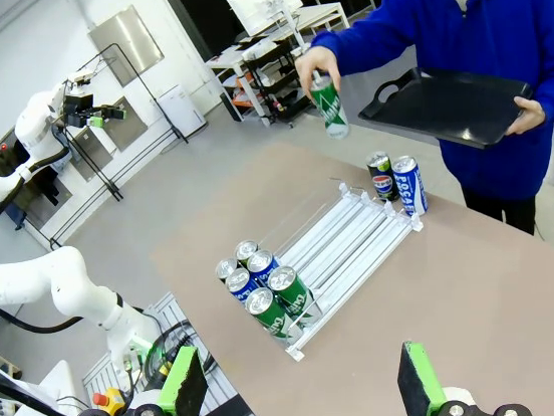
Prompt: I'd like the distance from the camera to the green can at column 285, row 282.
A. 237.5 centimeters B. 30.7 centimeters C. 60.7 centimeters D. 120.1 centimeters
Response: C. 60.7 centimeters

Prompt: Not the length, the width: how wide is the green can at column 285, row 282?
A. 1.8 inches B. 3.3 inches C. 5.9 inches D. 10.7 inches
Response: A. 1.8 inches

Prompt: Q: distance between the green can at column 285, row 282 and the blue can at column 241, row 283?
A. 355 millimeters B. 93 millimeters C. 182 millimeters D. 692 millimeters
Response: B. 93 millimeters

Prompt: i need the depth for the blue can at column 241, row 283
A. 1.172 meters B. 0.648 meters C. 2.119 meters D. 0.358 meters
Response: B. 0.648 meters

